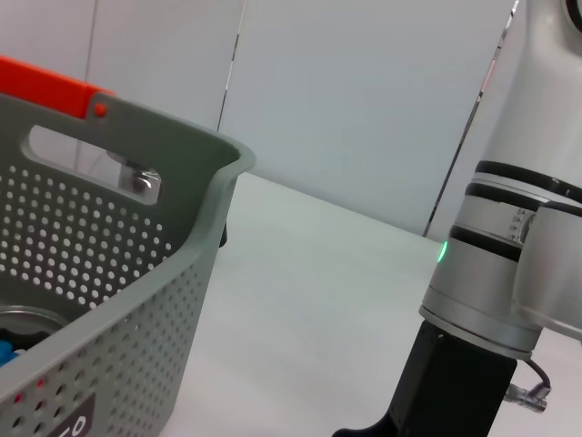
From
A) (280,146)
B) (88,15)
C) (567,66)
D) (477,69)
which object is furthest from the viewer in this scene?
(280,146)

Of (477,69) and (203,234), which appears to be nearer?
(203,234)

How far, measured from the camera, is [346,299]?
1.996 feet

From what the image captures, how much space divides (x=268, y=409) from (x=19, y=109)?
27.7 centimetres

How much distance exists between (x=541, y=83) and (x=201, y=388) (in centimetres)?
30.3

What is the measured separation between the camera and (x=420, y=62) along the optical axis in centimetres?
82.1

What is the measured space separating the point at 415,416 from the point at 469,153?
0.624 meters

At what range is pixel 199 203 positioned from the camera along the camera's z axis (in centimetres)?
36.1

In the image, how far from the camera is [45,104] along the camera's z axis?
381 millimetres

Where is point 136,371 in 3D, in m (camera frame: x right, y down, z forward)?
(-0.071, 0.071, 0.266)

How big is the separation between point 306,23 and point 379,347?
54.1 cm

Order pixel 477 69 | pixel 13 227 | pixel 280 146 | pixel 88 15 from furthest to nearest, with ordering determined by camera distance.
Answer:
pixel 280 146 > pixel 477 69 > pixel 88 15 > pixel 13 227

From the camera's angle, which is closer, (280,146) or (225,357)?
(225,357)

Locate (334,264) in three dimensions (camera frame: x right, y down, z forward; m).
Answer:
(0.061, 0.052, 0.681)

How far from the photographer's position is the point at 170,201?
37.0 cm

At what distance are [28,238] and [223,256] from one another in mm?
242

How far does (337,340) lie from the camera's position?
1.728ft

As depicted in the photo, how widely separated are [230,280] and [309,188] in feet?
1.268

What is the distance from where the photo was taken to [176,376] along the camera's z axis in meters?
0.345

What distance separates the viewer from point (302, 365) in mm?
473

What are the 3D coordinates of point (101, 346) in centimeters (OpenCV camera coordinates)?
(-7.2, 4.9, 22.0)

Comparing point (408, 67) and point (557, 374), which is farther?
point (408, 67)

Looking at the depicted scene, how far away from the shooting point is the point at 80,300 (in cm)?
41.6
